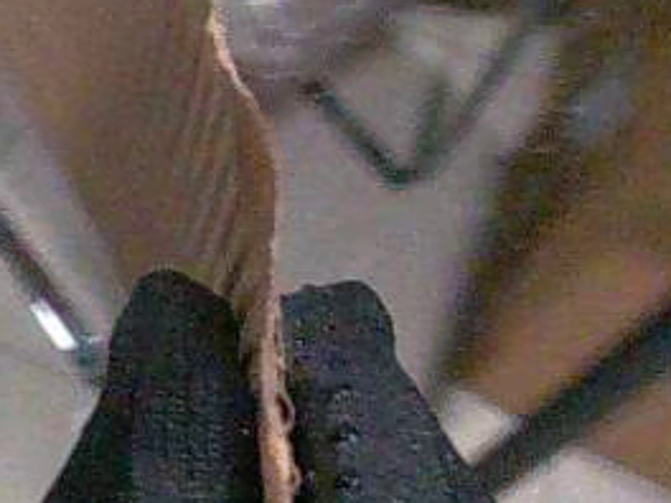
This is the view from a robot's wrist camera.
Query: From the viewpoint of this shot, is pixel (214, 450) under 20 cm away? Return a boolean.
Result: true
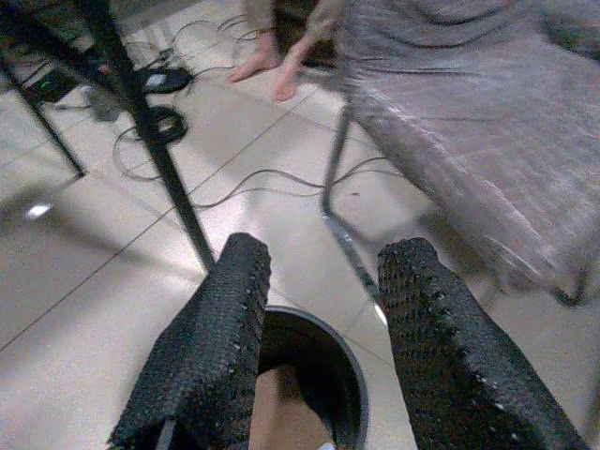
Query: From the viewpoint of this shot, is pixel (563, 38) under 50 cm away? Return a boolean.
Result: false
